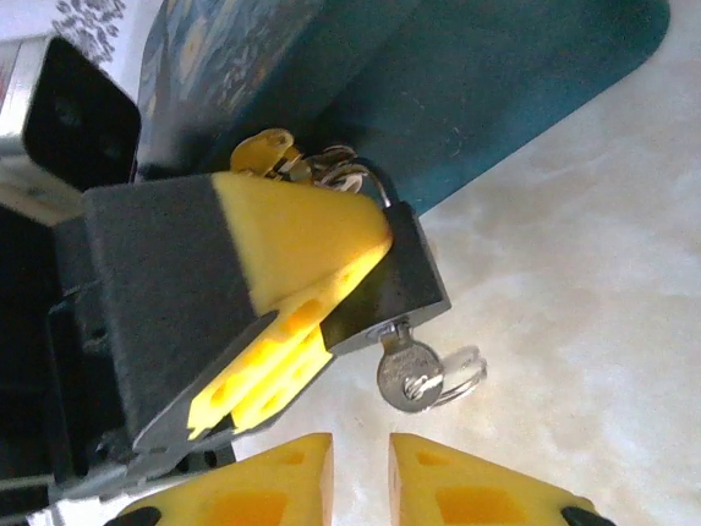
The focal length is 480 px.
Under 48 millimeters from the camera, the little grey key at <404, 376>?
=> No.
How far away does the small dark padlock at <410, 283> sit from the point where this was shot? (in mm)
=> 110
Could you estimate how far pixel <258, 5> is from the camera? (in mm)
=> 120
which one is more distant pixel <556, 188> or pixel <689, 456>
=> pixel <556, 188>
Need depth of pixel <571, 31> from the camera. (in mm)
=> 110
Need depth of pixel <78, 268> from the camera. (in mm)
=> 113
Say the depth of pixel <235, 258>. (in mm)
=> 96
